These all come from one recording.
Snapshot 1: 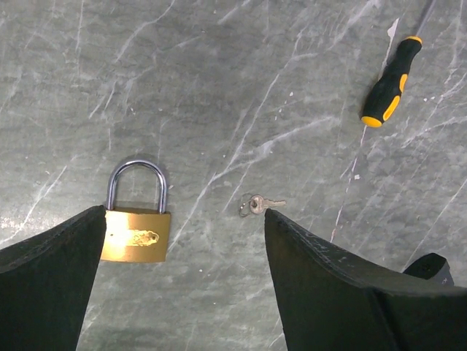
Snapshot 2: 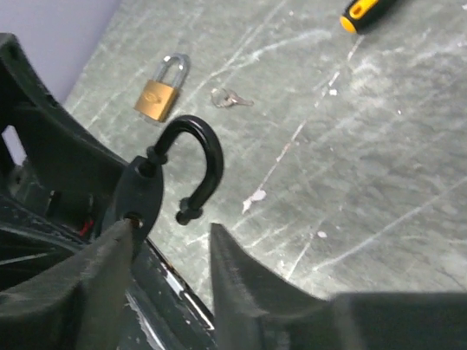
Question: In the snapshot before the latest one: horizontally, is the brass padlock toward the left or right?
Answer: left

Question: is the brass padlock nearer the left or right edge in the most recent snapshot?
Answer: left

